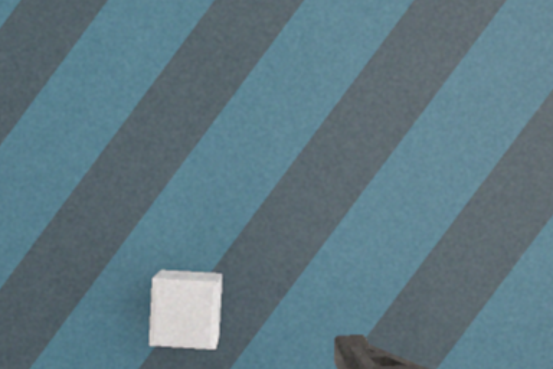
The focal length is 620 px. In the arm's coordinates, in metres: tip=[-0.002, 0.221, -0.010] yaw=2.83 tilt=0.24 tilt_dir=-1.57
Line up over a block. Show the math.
Block: pixel (185, 309)
Where the gripper would land: (171, 329)
Offset right in the image ≈ 0.004 m
Offset up in the image ≈ 0.006 m
Image right, in the arm's axes = (cos(yaw), sin(yaw)) = (cos(2.83), sin(2.83)) = (-0.952, 0.307)
Image up, in the arm's axes = (-sin(yaw), cos(yaw)) = (-0.307, -0.952)
Move = offset right × image right + offset up × image up = 0.004 × (-0.952, 0.307) + 0.006 × (-0.307, -0.952) = (-0.006, -0.004) m
New position = tip + move = (-0.002, 0.221) + (-0.006, -0.004) = (-0.008, 0.217) m
Length of the move = √((-0.006)² + (-0.004)²) = 0.007 m
Lined up already (within 0.02 m)? 0.007 < 0.02, so yes
